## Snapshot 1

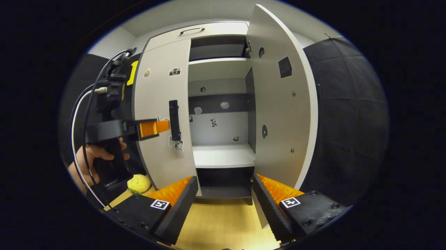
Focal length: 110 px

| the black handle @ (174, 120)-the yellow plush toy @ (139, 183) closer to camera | the black handle |
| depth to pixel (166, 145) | 0.35 m |
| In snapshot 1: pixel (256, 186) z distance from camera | 0.12 m |
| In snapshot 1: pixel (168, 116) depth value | 0.34 m |
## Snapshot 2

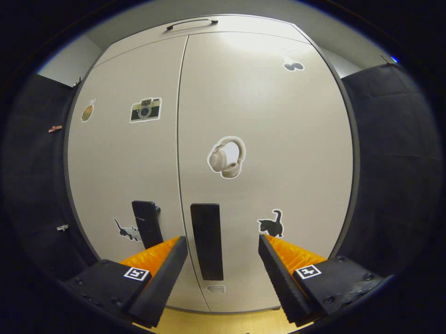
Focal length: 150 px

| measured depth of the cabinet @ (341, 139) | 0.16 m |
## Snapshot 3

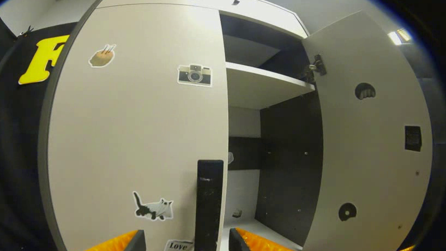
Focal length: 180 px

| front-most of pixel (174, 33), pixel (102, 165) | pixel (102, 165) |
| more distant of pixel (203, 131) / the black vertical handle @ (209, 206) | pixel (203, 131) |
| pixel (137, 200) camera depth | 0.18 m |
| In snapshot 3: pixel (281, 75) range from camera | 0.36 m |
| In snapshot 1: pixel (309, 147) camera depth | 0.11 m |
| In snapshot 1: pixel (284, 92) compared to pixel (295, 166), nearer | pixel (295, 166) |
